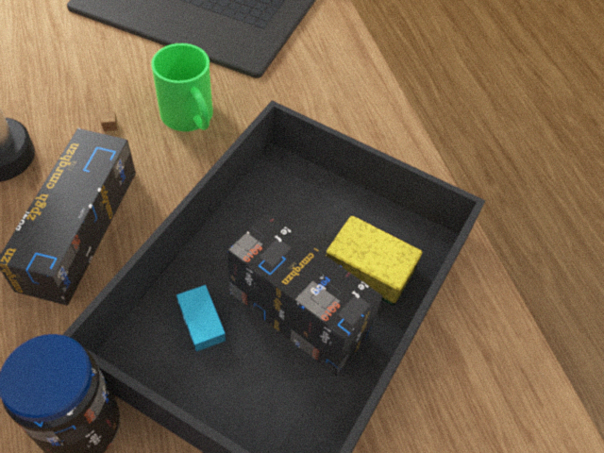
distance from the block at [201, 318] to the box at [302, 293] is roughly 0.133 m
Weighing the box at [302, 293] against the mug at [185, 93] for camera distance, the nearer is the box.
Checking the surface at [591, 199] against the block at [201, 318], the farther from the camera turns out to be the surface at [591, 199].
The distance from the camera to the surface at [498, 173] is 2.053 m.
Between the surface at [188, 94] and the surface at [136, 373], the greater distance from the camera belongs to the surface at [188, 94].
The z-distance from the camera to the sponge at [375, 258] is 0.758 m.
